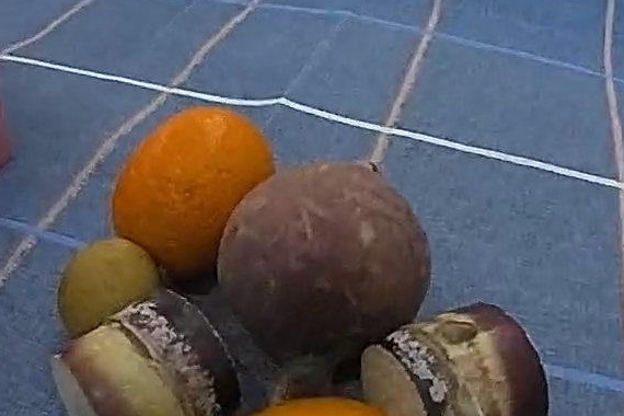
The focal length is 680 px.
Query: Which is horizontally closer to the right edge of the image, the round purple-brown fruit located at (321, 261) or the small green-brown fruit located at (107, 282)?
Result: The round purple-brown fruit
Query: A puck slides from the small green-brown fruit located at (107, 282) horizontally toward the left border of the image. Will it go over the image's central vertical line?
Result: No
